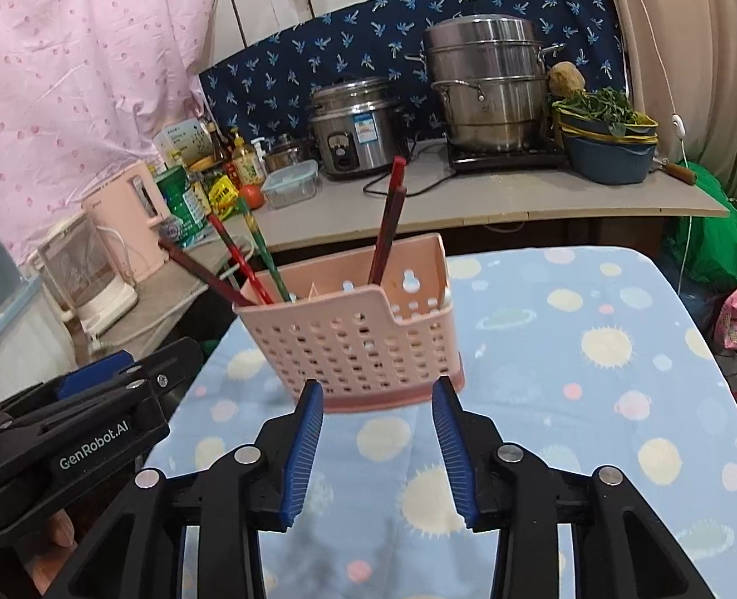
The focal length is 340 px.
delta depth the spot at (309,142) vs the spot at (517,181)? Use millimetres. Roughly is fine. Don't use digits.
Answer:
Three hundred eighty-two millimetres.
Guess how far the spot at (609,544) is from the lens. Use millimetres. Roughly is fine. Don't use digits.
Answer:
Forty-two millimetres.
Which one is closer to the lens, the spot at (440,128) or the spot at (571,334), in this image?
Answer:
The spot at (571,334).
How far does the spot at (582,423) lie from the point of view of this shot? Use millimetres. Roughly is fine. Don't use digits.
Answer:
Two hundred fifty-five millimetres.
